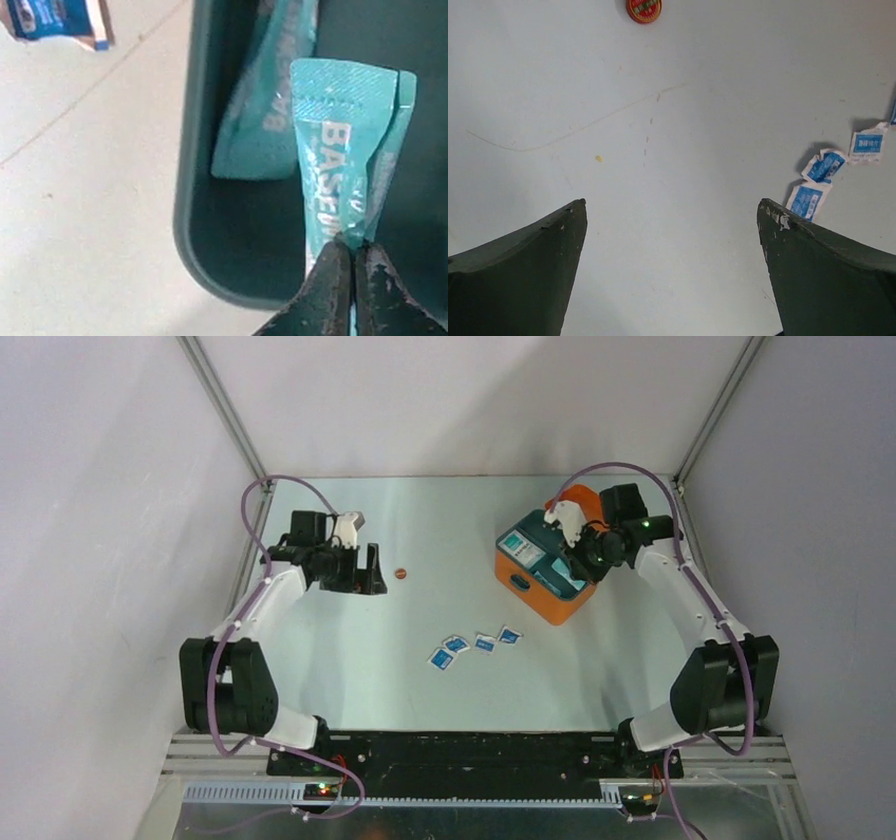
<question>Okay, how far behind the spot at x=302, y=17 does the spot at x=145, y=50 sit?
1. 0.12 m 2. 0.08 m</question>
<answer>1. 0.12 m</answer>
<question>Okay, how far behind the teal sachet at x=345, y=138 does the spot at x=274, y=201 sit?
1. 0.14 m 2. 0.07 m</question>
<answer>2. 0.07 m</answer>
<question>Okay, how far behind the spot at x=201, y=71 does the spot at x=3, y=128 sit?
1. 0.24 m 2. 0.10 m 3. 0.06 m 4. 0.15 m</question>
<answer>4. 0.15 m</answer>
